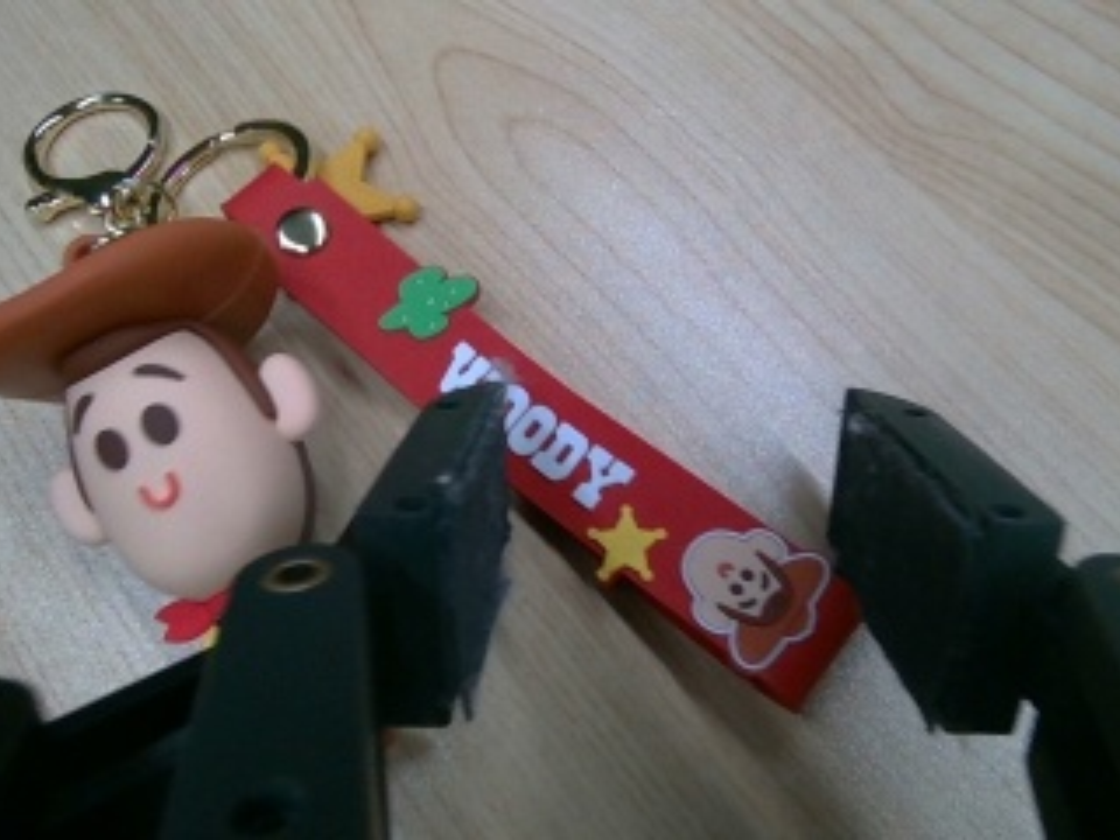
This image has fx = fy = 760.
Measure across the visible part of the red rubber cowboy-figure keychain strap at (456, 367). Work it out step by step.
Physical size ≈ 10.8 cm
Opposite edges: (238, 194), (828, 661)
Apparent size = √((828 - 238)² + (661 - 194)²) = 752 px
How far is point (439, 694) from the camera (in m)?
0.07
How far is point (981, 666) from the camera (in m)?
0.07
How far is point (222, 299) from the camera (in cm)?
9.2
